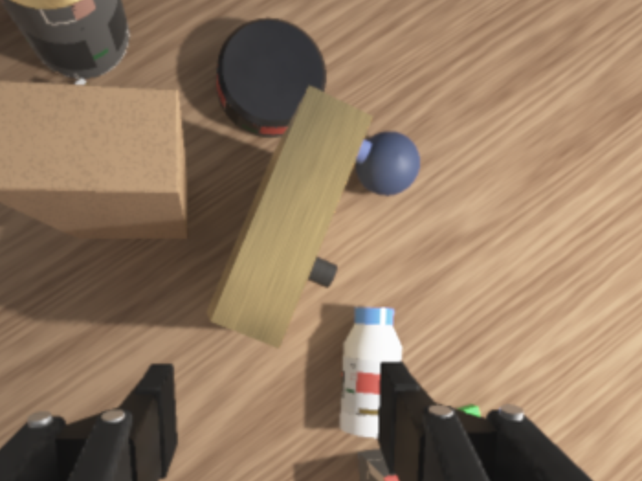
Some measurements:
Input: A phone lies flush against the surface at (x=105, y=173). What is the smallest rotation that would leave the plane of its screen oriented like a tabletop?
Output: 0 degrees.
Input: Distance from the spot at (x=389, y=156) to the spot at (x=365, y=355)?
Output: 15.1 centimetres.
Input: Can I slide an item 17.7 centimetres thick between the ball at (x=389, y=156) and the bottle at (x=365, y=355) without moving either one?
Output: No.
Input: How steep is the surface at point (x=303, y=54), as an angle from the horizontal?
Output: 1 degree.
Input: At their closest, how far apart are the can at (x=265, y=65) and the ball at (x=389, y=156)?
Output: 4.6 centimetres.
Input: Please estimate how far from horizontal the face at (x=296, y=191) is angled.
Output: 0 degrees.
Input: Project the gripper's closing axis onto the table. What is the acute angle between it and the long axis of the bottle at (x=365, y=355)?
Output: 86 degrees.
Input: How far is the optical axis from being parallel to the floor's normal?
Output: 15 degrees.
